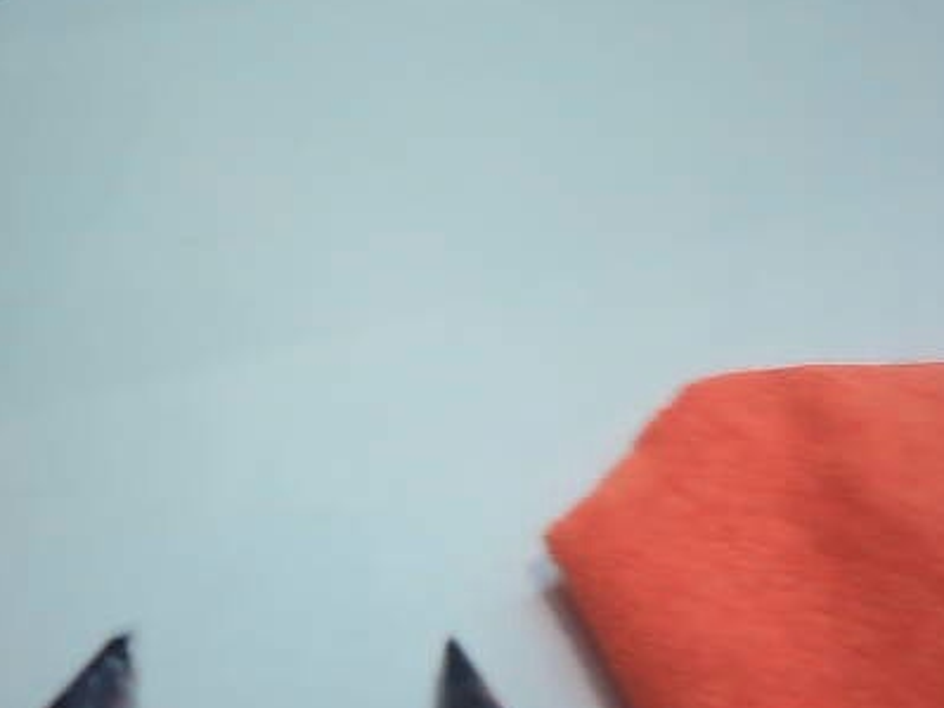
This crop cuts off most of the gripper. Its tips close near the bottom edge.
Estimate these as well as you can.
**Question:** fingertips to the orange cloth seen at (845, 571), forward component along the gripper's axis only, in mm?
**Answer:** 102

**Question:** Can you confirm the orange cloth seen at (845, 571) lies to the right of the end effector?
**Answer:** Yes.

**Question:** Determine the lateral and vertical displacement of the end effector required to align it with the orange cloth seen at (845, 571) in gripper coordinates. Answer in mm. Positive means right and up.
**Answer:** 104, -88

